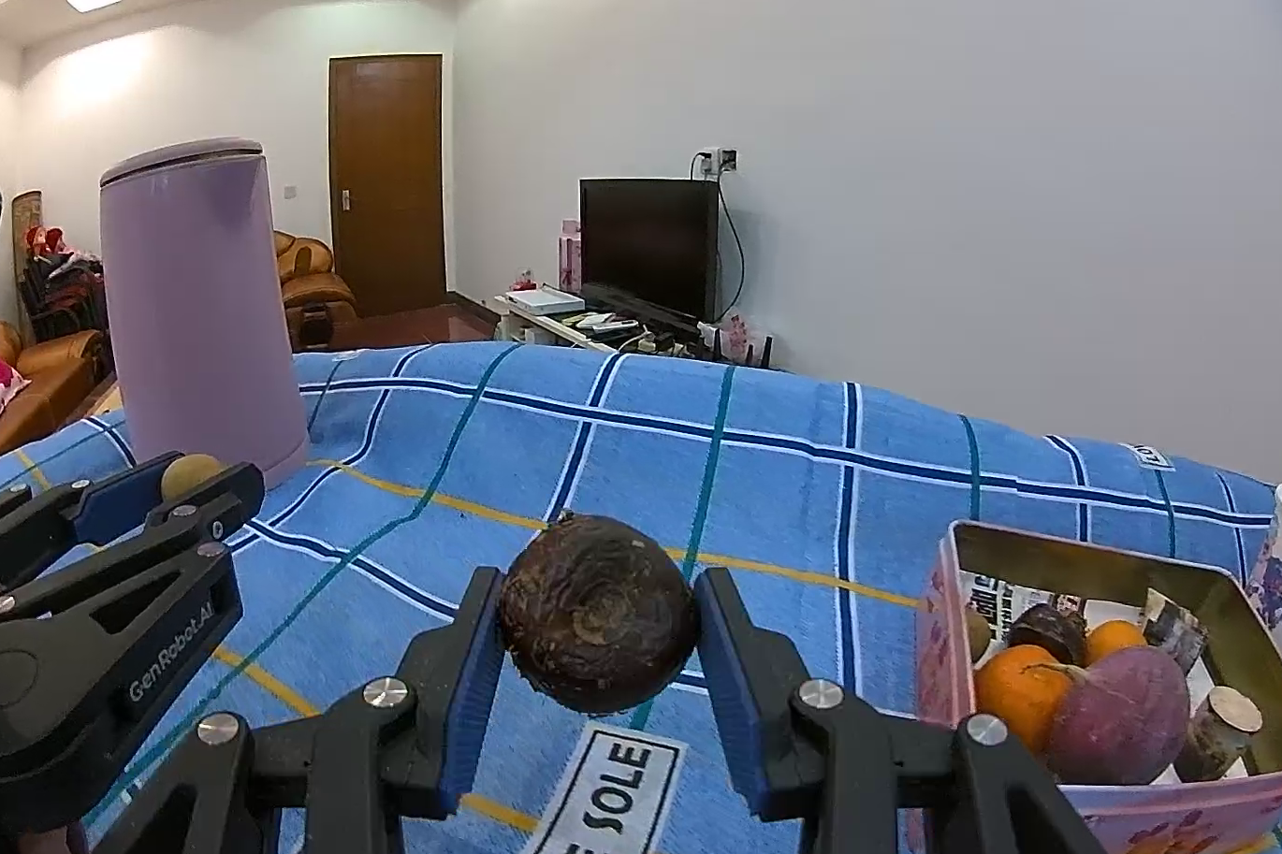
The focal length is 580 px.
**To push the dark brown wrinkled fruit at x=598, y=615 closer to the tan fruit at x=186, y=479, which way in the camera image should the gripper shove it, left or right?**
Left.

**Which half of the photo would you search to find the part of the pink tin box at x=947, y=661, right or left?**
Right.

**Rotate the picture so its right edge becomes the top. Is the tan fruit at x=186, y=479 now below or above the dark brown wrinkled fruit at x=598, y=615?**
Below.

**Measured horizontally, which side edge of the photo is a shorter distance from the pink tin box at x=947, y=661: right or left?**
Right.

